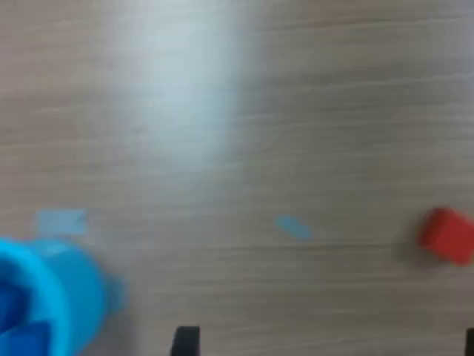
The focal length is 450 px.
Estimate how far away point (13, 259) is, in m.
0.245
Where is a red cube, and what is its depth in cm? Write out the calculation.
Position in the image: (448, 233)
Endpoints: (441, 256), (460, 214)
Span in the image = √((460 - 441)² + (256 - 214)²) = 46 px
True span ≈ 2.7 cm
Depth = focal length × true span / span in the image = 450 × 2.7 / 46 = 26.4 cm
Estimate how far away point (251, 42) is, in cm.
30.4
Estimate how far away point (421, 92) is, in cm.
29.3
